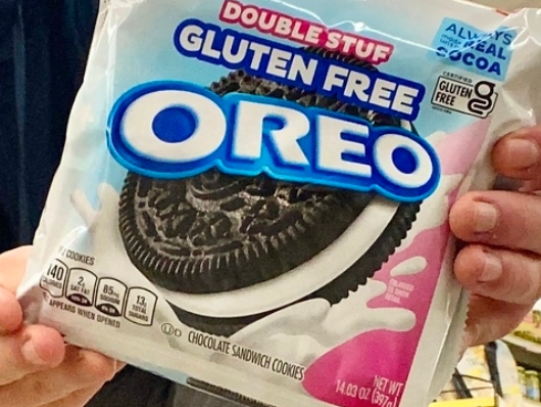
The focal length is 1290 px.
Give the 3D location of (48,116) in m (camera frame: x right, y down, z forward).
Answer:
(-0.21, -0.08, 1.21)

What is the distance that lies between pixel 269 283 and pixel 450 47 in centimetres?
21

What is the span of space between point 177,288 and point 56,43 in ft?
1.51

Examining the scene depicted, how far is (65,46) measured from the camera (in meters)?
1.24

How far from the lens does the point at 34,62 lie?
1219mm

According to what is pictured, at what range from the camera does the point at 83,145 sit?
0.89 meters

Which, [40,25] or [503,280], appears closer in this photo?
[503,280]

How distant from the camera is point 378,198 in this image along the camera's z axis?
0.89m

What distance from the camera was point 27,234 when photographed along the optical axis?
1225 millimetres

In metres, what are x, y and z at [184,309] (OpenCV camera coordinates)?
(-0.06, 0.07, 0.86)

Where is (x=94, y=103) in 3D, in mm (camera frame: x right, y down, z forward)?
(-124, -70, 900)

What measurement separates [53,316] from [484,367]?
380 cm

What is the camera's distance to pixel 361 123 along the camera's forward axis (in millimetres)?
901

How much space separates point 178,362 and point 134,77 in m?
0.20

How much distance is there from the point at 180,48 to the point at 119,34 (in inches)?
1.8

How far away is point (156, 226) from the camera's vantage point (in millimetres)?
866

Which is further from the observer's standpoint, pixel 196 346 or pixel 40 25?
pixel 40 25

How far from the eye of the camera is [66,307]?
84 centimetres

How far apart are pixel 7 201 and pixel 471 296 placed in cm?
50

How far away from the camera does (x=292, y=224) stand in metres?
0.89
